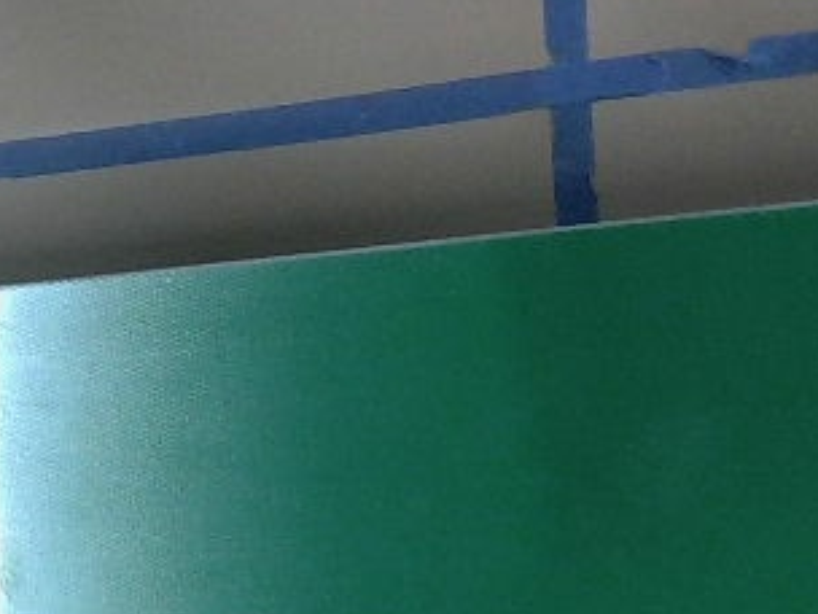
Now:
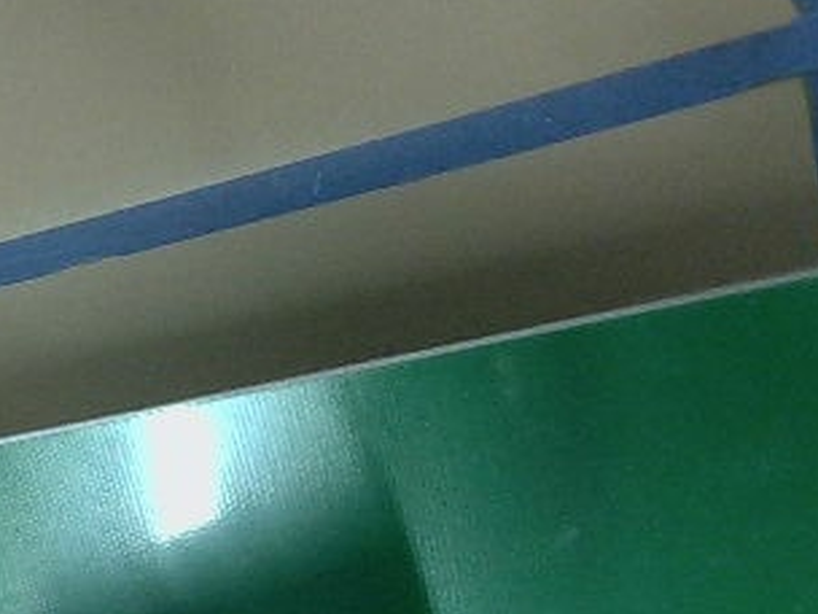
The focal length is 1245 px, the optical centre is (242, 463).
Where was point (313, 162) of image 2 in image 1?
[179, 123]
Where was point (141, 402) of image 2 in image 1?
hidden
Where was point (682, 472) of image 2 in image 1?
[424, 363]
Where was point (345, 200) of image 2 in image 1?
[201, 157]
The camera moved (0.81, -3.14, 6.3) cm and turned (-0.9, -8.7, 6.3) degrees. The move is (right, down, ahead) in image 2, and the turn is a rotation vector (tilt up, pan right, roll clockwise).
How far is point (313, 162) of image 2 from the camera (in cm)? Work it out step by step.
Same point in image 1: (179, 123)
Lens distortion: small
Corrected for the turn = (179, 123) rotated by (0.9, 8.7, -6.3) degrees = (330, 100)
Disparity in y = 100 - 162 = -62 px
Pixels from centre = 100 - 463 = -363 px
Depth = (focal length * move down - pixels from centre * move ahead) / disparity = (1245 * (-3.14) - (-363) * 6.3) / (-62) = (-3909.3 - (-2286.9)) / (-62) = -1622.4 / (-62) = 26.2 cm
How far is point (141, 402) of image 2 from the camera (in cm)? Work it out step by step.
Same point in image 1: hidden, so can't triangulate
Estimated depth ~ 28.6 cm
